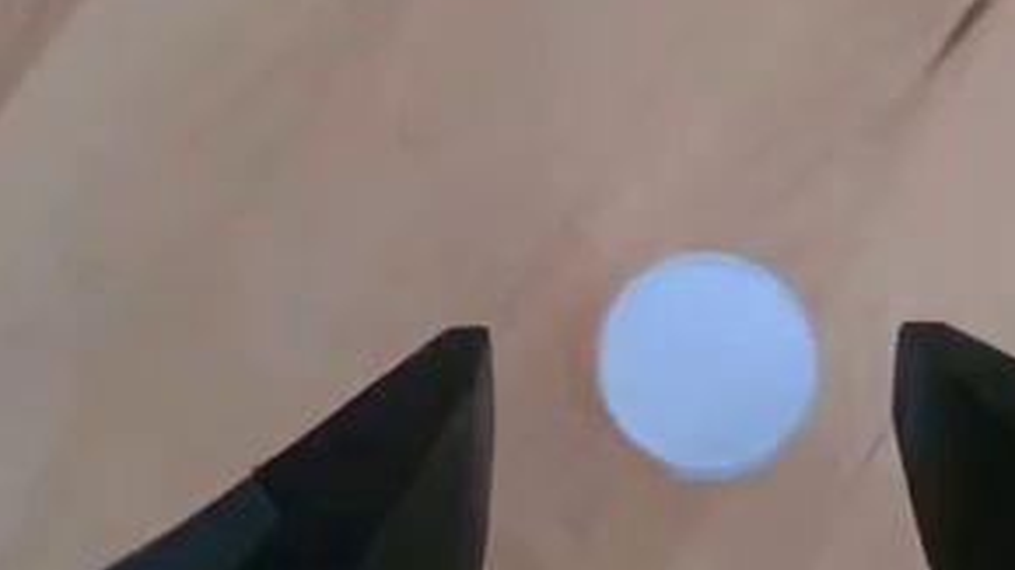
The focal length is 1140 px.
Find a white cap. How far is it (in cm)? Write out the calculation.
Location: (705, 372)
Opposite edges: (705, 253), (705, 480)
Size in pixels = 480 - 253 = 227 px
True size ≈ 2.7 cm
Depth = focal length · true size / size in pixels = 1140 · 2.7 / 227 = 13.6 cm
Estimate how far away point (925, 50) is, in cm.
20.7
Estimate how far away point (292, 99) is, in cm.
20.3
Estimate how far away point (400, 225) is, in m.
0.199
